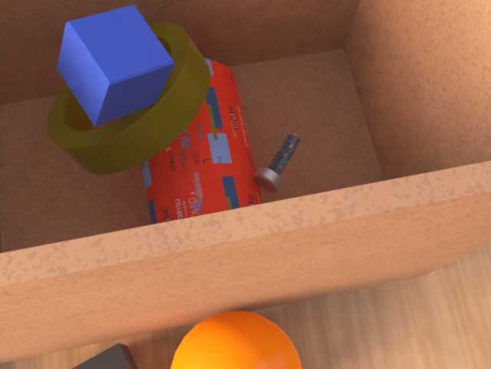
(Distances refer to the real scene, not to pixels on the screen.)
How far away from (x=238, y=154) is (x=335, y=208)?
175 mm

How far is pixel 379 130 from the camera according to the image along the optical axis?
1.329 feet

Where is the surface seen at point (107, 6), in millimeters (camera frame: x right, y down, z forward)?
(-86, -111, 346)

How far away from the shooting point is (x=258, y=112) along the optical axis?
43.1 cm

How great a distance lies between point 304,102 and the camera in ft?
1.43

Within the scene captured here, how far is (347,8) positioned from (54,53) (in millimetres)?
208

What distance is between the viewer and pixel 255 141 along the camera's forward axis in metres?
0.42

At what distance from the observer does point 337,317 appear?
38.4 centimetres

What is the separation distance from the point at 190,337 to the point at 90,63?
167 millimetres

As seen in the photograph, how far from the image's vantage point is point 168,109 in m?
0.29

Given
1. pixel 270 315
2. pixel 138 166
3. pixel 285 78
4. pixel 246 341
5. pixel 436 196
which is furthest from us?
pixel 285 78

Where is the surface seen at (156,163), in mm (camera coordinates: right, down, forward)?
(-56, -13, 346)

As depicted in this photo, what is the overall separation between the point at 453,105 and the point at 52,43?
0.26 m

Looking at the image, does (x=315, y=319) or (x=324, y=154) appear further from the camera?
(x=324, y=154)

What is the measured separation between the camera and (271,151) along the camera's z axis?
420 millimetres

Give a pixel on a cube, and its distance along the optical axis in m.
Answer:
(113, 64), 0.245 m

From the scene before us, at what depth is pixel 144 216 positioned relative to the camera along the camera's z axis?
401 mm

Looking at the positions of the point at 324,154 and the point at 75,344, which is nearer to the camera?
the point at 75,344
